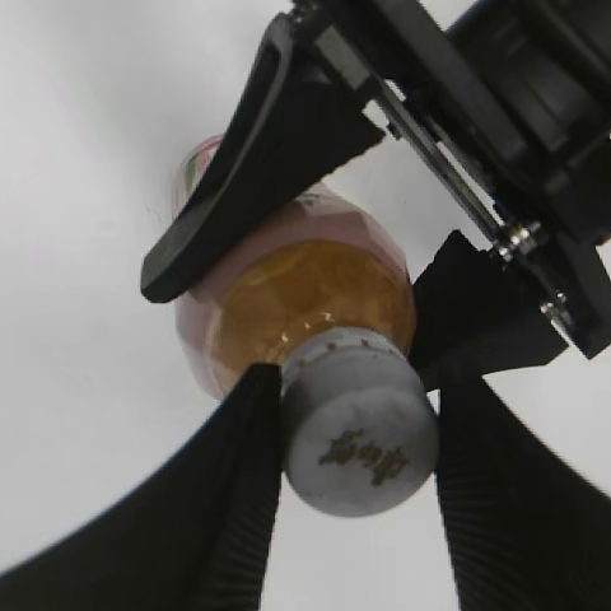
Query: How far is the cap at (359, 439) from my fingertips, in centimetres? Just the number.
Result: 1.0
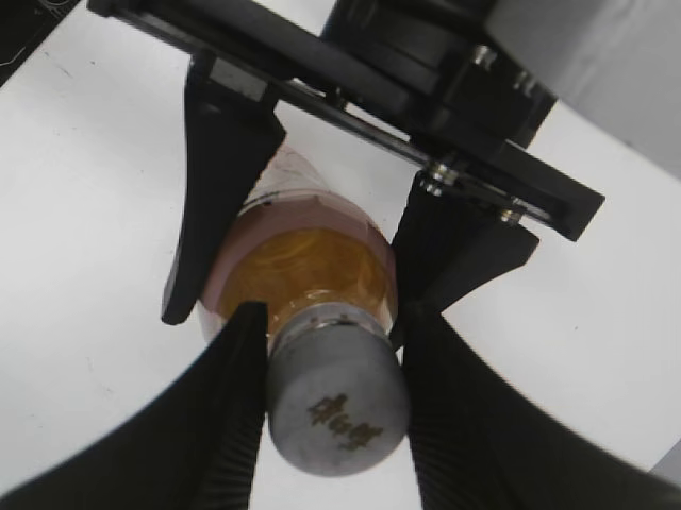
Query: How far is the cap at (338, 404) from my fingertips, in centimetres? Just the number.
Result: 2.0
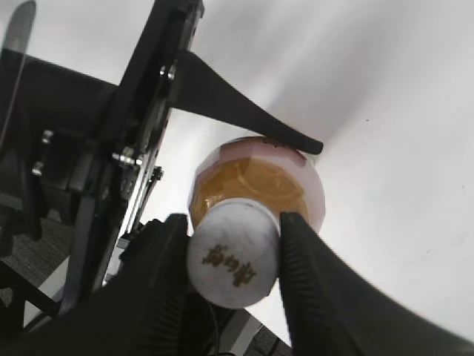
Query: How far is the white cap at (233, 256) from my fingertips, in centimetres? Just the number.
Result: 1.1
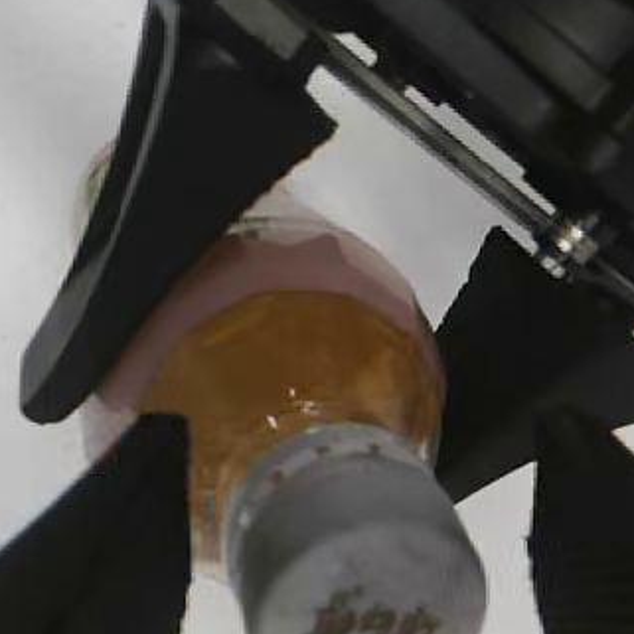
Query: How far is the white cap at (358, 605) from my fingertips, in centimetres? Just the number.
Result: 1.4
